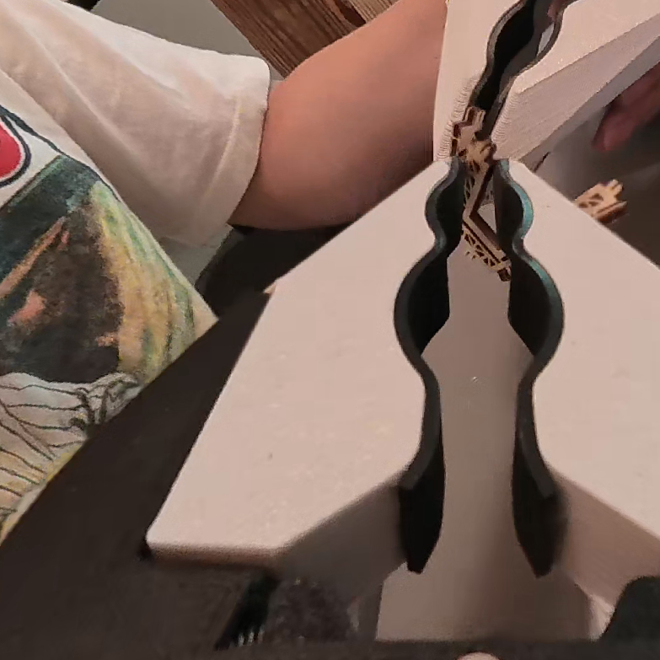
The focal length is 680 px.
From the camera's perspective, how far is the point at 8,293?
0.329 meters

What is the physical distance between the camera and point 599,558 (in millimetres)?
69

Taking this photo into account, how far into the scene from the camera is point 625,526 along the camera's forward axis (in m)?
0.064

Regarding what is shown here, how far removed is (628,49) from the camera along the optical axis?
0.141m

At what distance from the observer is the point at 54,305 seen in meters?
0.339

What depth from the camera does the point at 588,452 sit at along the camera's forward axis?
7.1 centimetres

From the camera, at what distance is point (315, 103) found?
15.24 inches
